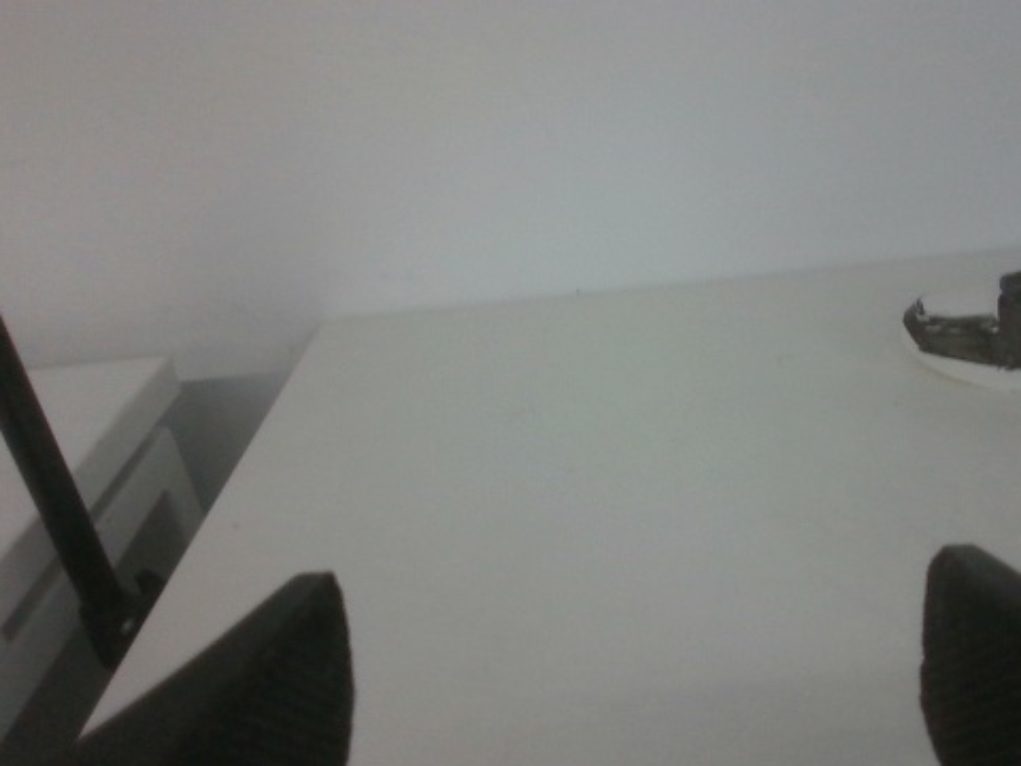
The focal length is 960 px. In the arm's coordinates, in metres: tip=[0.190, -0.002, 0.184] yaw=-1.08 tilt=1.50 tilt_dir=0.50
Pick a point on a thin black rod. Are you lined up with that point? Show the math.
Thin black rod: pixel (18, 405)
Spot straight below the gripper: below the image
Error right in the image ≈ -0.271 m
Error up in the image ≈ 0.286 m
Image right, in the arm's axes = (cos(yaw), sin(yaw)) = (cos(-1.08), sin(-1.08)) = (0.471, -0.882)
Image up, in the arm's axes = (-sin(yaw), cos(yaw)) = (0.882, 0.471)
Move = error right * image right + error up * image up = -0.271 * (0.471, -0.882) + 0.286 * (0.882, 0.471) = (0.125, 0.374) m
New position = tip + move = (0.190, -0.002) + (0.125, 0.374) = (0.315, 0.372) m
Distance to move = sqrt(0.125^2 + 0.374^2) = 0.394 m
Lined up (within 0.02 m)? 0.394 >= 0.02, so no
